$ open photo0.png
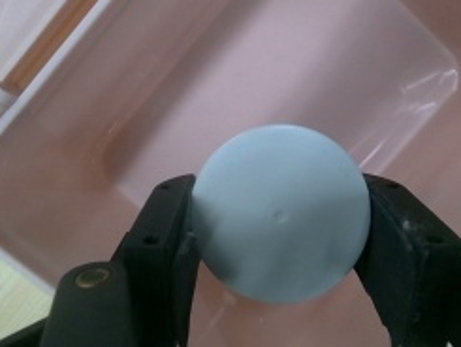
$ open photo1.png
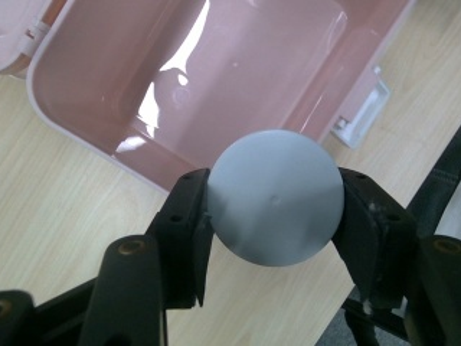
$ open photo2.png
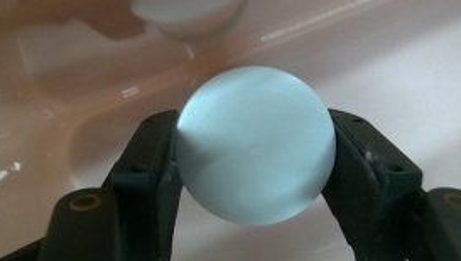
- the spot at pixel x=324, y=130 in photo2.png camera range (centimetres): 9.0
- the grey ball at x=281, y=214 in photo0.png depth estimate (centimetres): 8.9
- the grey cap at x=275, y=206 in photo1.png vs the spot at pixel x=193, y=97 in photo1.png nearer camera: grey cap at x=275, y=206 in photo1.png
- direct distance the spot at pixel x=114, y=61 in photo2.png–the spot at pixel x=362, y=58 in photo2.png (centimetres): 9.7
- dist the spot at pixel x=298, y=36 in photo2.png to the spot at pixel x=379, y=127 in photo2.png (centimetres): 4.9
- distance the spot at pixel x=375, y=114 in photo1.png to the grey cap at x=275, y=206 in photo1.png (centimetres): 25.9
